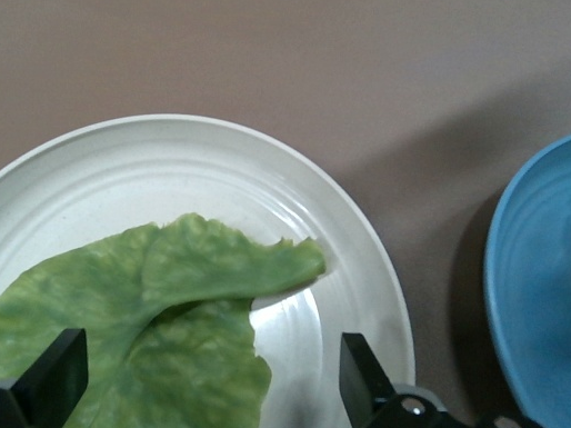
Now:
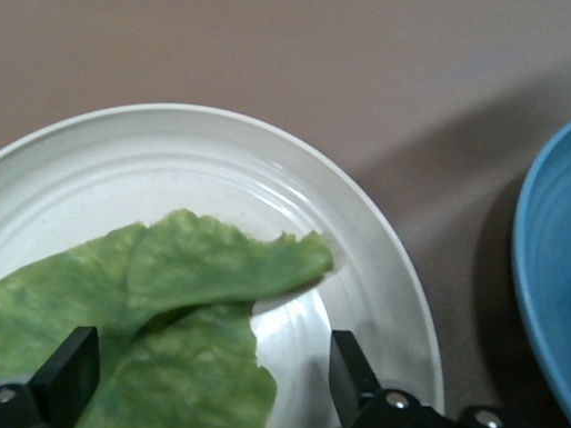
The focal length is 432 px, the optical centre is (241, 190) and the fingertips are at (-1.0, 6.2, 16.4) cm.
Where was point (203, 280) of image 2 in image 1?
[210, 278]
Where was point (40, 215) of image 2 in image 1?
[61, 211]
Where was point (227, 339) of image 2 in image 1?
[228, 330]
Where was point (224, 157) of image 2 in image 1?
[231, 165]
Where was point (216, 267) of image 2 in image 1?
[221, 267]
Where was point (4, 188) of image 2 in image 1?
[30, 187]
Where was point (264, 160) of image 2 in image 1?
[267, 170]
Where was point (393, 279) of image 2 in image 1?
[378, 284]
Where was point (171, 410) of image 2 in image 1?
[178, 391]
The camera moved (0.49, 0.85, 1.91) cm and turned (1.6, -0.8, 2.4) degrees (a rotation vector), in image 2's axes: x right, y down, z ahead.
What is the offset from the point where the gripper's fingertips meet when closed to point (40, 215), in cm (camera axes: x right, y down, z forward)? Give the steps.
Match in image 1: (61, 211)
Lens distortion: small
With the camera's turn undone = (61, 211) rotated by (-1.6, 0.8, -2.4) degrees = (69, 230)
Parallax in x = 69 - 40 = 29 px
Pixels from centre = 69 - 241 = -172 px
Depth = (focal length * move right - pixels from centre * move ahead) / parallax = (432 * 0.49 - (-172) * 1.91) / 29 = (211.68 - (-328.52)) / 29 = 540.2 / 29 = 18.6 cm
Right of the camera = (x - centre x) * depth / focal length = (40 - 241) * 18.6 / 432 = -8.7 cm
Down from the camera = (y - centre y) * depth / focal length = (215 - 190) * 18.6 / 432 = 1.1 cm
From the fingertips = (right, down, depth) - fingertips = (-8.7, 1.1, 18.6) - (-1.0, 6.2, 16.4) = (-7.7, -5.1, 2.2) cm
Between the fingers? no
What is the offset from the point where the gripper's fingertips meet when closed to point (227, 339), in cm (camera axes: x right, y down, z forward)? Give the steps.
Match in image 1: (228, 330)
Lens distortion: small
With the camera's turn undone = (228, 330) rotated by (-1.6, 0.8, -2.4) degrees = (240, 344)
Parallax in x = 240 - 227 = 13 px
Pixels from centre = 240 - 241 = -1 px
Depth = (focal length * move right - pixels from centre * move ahead) / parallax = (432 * 0.49 - (-1) * 1.91) / 13 = (211.68 - (-1.91)) / 13 = 213.59 / 13 = 16.4 cm
Right of the camera = (x - centre x) * depth / focal length = (227 - 241) * 16.4 / 432 = -0.5 cm
Down from the camera = (y - centre y) * depth / focal length = (339 - 190) * 16.4 / 432 = 5.7 cm
From the fingertips = (right, down, depth) - fingertips = (-0.5, 5.7, 16.4) - (-1.0, 6.2, 16.4) = (0.5, -0.5, 0.0) cm
Between the fingers? yes
